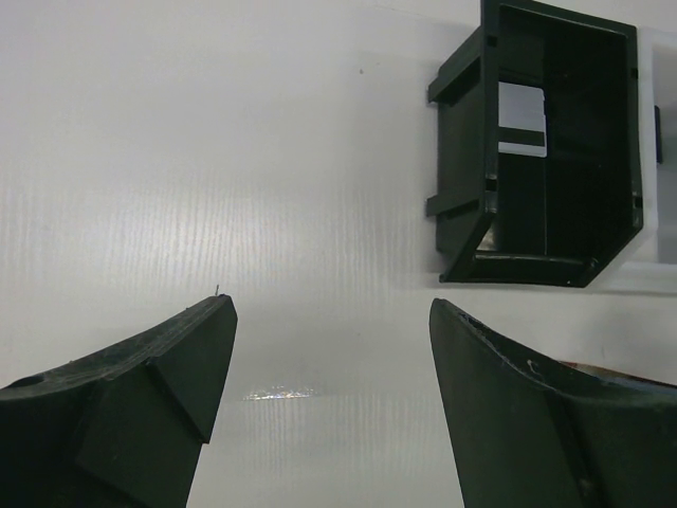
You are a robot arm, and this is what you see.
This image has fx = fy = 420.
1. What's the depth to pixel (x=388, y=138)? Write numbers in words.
Thirty-one centimetres
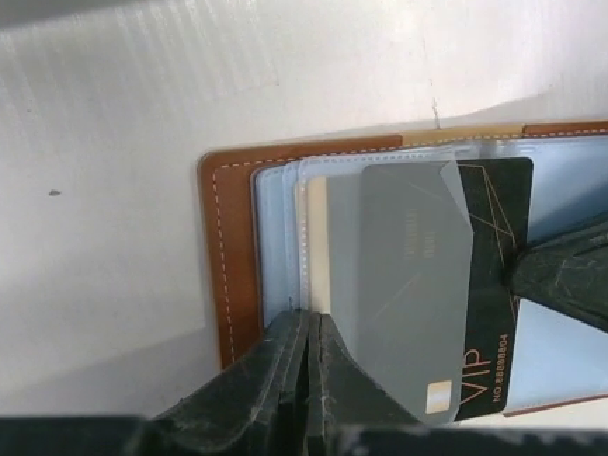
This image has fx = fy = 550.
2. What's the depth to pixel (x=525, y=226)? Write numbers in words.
Seventeen centimetres
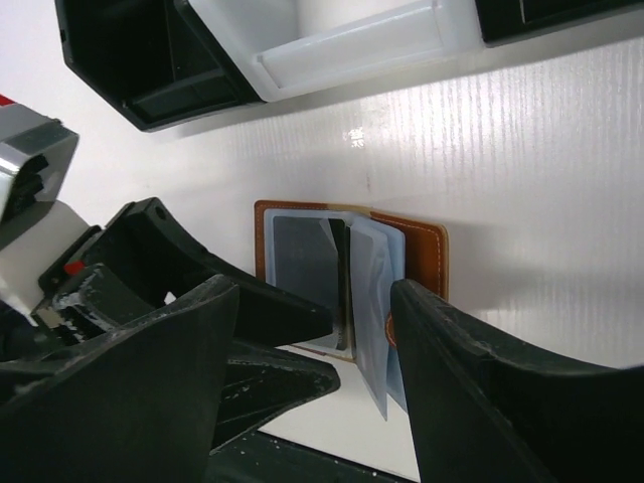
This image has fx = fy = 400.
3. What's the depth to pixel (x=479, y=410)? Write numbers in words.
Seven centimetres
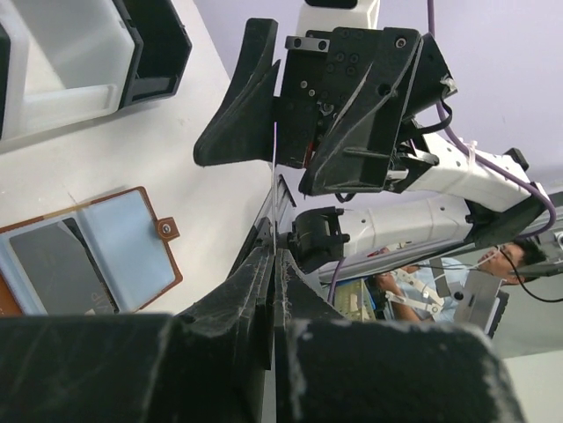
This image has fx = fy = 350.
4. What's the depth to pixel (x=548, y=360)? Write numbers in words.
One hundred eighty-three centimetres
